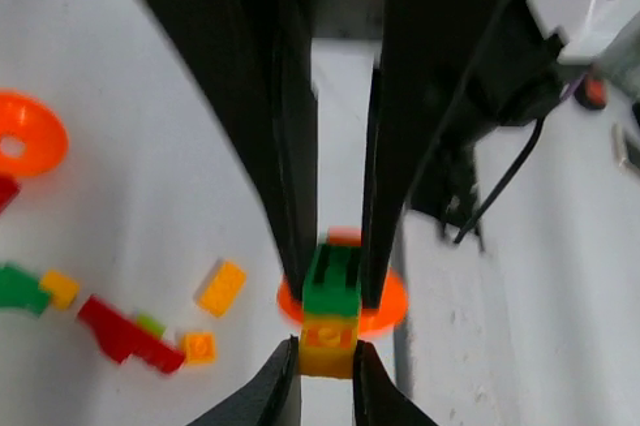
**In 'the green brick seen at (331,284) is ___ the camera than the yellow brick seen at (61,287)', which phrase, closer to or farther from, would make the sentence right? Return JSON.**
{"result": "closer to"}

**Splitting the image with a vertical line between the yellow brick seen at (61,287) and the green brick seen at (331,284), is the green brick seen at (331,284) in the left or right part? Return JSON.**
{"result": "right"}

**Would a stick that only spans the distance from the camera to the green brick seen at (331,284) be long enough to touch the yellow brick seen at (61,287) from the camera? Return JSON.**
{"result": "no"}

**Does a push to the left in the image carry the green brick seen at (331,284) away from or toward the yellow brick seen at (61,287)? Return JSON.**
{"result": "toward"}

